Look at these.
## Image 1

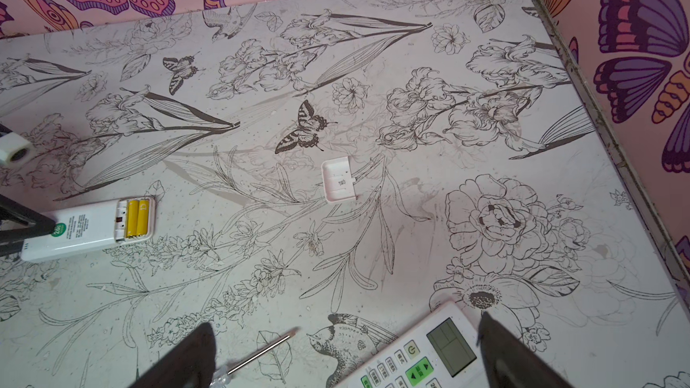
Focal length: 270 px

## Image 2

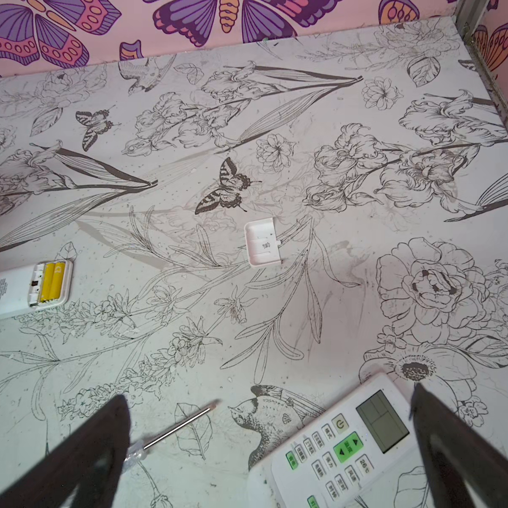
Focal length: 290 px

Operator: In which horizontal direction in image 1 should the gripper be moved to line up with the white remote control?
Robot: Left.
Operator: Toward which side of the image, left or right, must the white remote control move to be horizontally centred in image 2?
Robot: Left.
